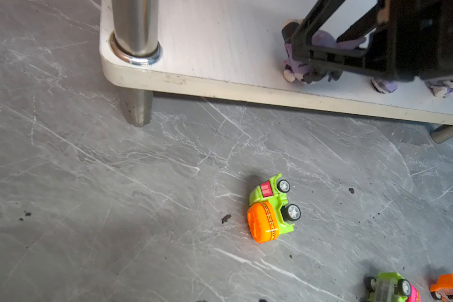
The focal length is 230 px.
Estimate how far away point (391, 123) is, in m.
0.34
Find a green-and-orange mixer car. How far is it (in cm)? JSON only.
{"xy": [271, 213], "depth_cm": 17.9}
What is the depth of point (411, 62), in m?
0.10
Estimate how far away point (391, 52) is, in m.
0.10
